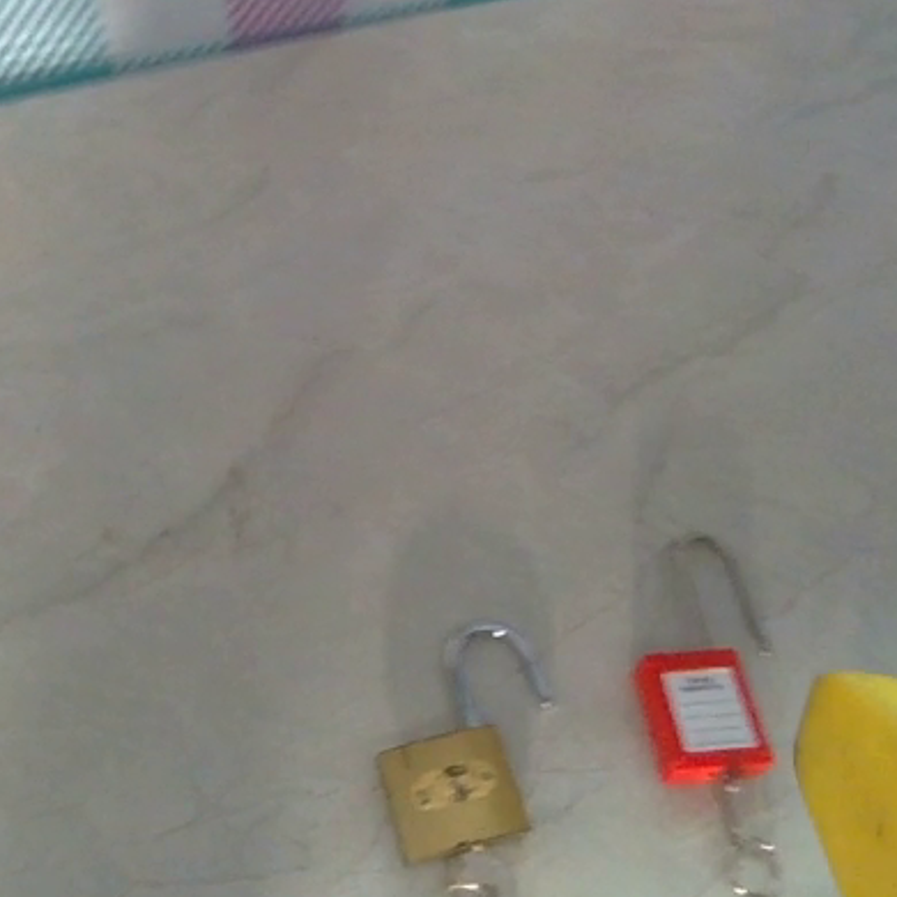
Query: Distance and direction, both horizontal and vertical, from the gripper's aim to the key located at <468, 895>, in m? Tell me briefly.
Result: Shift 0.047 m to the right and 0.234 m down.
